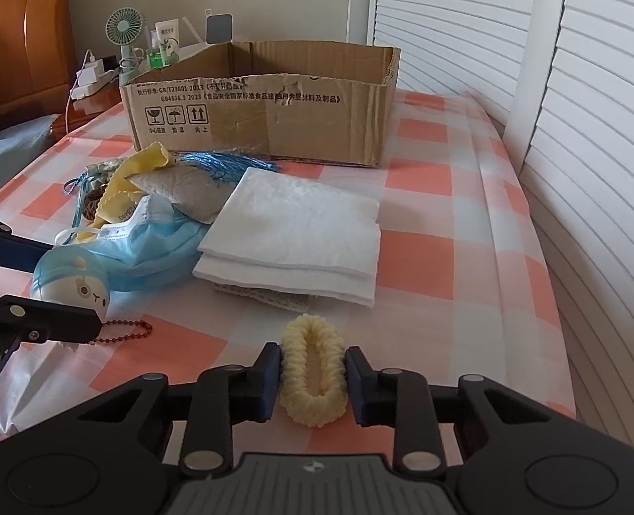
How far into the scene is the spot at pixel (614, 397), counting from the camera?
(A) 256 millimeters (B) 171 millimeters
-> A
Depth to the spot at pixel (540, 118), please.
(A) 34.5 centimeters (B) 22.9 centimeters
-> A
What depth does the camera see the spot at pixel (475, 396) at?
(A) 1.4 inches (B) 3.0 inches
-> B
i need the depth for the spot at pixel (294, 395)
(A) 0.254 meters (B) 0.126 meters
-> B
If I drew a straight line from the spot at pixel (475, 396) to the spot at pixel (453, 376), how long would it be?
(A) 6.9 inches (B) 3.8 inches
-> B
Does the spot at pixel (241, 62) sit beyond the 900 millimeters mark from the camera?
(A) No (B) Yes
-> A
